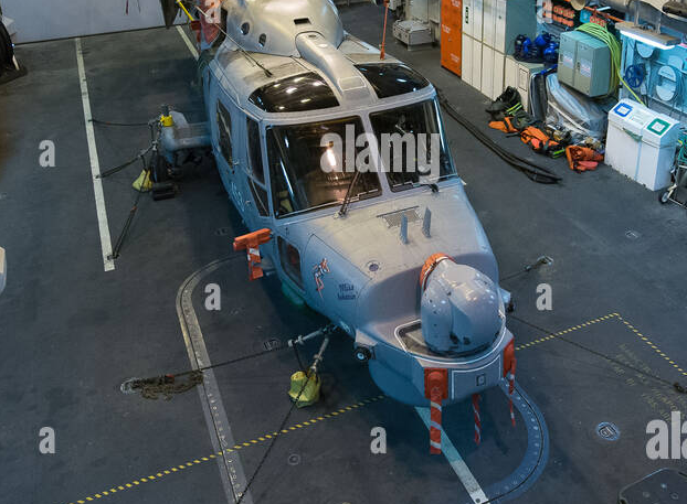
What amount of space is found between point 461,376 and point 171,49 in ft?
48.7

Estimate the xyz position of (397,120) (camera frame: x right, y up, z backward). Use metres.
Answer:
(0.57, 1.39, -7.42)

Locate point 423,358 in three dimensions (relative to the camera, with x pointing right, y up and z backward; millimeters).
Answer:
(672, -872, -5932)

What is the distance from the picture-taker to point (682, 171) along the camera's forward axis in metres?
10.4

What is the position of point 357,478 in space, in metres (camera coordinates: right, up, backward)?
(0.14, -2.05, -6.68)

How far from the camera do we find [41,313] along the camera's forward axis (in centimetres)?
899

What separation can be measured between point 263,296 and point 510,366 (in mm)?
3908

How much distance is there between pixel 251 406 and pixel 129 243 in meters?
3.86

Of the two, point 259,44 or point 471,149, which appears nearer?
point 259,44

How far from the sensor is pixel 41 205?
445 inches

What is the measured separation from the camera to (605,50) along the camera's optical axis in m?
11.3

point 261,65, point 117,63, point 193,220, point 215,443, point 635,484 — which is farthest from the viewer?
point 117,63

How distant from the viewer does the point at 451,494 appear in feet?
21.2

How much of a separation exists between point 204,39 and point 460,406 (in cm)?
693

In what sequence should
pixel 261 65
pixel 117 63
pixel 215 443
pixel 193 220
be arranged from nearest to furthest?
1. pixel 215 443
2. pixel 261 65
3. pixel 193 220
4. pixel 117 63

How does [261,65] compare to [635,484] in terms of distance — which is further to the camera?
[261,65]

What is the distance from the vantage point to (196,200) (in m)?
11.3

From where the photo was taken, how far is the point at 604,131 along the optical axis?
1209 cm

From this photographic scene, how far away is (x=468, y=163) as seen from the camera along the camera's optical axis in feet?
39.5

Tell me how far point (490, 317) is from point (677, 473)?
2.01m

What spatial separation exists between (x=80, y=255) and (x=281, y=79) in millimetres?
4220

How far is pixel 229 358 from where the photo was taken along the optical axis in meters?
8.17

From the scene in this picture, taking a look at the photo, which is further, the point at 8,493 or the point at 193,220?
the point at 193,220
